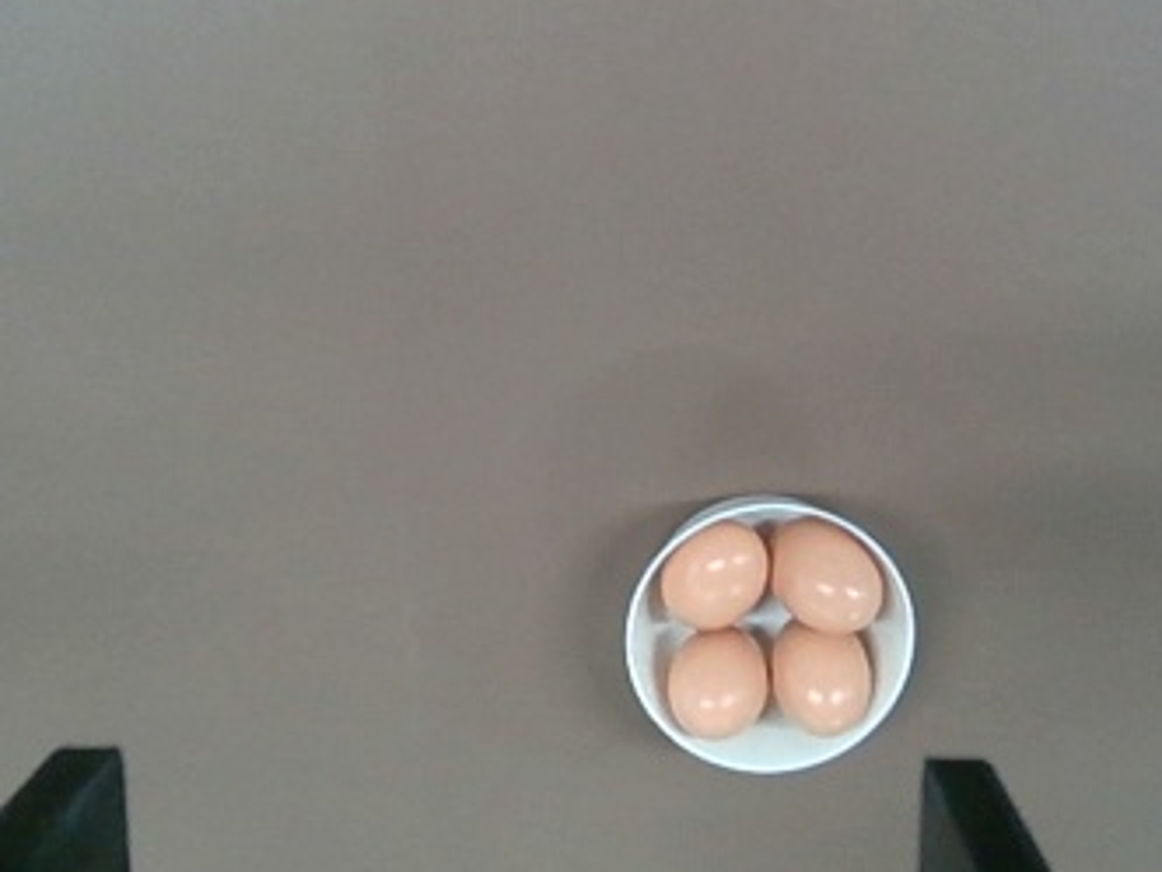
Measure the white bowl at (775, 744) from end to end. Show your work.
Real size ~ 11.7 cm
Opposite edges: (628, 633), (911, 633)
Size in the image = 911 - 628 = 283 px
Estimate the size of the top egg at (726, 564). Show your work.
Real size ~ 4.8 cm
Opposite edges: (675, 616), (757, 534)
Size in the image = sqrt((757 - 675)**2 + (616 - 534)**2) = 116 px
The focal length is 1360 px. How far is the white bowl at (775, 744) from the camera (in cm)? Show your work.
Distance = focal length * real size / size in the image = 1360 * 11.7 / 283 = 56.2 cm
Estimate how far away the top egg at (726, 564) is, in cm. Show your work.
Distance = focal length * real size / size in the image = 1360 * 4.8 / 116 = 56.3 cm
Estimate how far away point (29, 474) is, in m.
0.584
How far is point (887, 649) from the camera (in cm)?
55.8
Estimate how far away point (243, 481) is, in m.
0.585
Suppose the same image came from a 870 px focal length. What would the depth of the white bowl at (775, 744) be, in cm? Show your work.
Distance = focal length * real size / size in the image = 870 * 11.7 / 283 = 36.0 cm
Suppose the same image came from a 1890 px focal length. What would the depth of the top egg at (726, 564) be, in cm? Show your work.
Distance = focal length * real size / size in the image = 1890 * 4.8 / 116 = 78.2 cm
